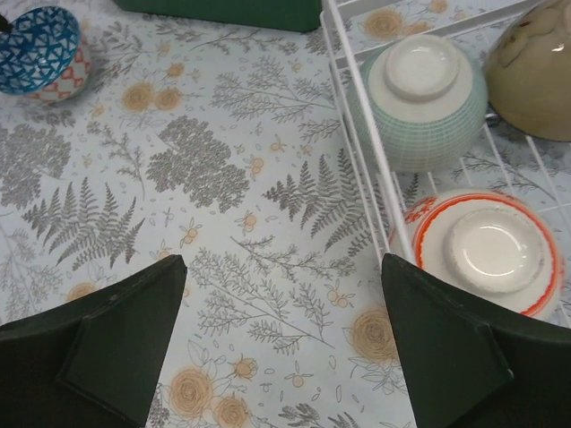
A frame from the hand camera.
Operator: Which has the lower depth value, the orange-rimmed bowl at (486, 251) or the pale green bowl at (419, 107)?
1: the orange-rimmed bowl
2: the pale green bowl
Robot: 1
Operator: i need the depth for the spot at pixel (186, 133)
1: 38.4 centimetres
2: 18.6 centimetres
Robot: 1
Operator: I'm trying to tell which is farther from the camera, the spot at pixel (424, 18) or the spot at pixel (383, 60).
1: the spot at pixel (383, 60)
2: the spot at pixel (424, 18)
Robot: 2
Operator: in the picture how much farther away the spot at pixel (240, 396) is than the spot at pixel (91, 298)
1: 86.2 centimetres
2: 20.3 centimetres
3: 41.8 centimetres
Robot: 2
